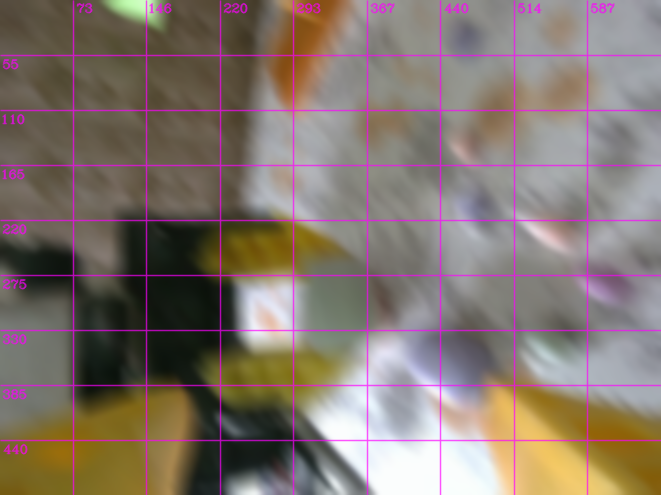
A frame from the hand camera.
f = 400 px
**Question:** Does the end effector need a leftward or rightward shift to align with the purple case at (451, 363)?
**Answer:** Right.

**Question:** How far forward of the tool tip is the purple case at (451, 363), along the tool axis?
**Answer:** 12.1 cm.

